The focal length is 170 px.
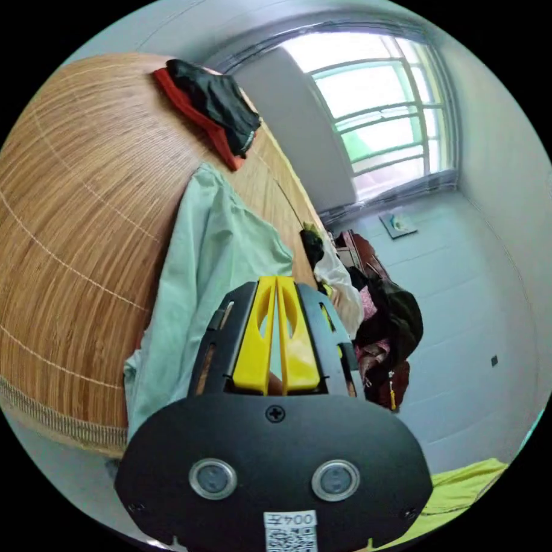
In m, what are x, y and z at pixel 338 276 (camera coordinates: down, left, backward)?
(0.001, -0.283, -0.747)

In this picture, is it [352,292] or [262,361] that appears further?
[352,292]

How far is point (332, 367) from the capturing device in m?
0.064

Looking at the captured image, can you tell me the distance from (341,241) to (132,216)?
90.19 inches

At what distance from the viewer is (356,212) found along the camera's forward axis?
2.258 meters

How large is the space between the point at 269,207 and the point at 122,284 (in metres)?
0.421

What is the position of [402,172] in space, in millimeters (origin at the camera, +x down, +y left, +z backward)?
(-1460, -1771, -1742)

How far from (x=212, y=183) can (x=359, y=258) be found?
6.724 feet

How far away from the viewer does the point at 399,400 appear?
3.431ft

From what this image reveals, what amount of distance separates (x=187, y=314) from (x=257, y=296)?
0.078 metres

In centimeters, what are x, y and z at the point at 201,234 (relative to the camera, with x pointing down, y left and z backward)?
(-4.9, 8.6, -18.3)

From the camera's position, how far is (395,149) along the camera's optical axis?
1494 mm

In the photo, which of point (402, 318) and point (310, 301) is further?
point (402, 318)

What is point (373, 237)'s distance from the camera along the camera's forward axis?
6.893 ft

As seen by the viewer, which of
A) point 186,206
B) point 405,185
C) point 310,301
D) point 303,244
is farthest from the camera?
point 405,185

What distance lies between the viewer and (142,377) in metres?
0.084

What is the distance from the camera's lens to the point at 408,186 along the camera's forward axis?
1.758 metres

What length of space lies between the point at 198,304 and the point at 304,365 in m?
0.122

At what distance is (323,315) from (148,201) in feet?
0.622

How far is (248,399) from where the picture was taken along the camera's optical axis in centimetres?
4.8

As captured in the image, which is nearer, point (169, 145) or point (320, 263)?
point (169, 145)

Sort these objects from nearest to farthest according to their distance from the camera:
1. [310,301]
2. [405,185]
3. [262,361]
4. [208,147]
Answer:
[262,361], [310,301], [208,147], [405,185]

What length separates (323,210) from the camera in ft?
7.667
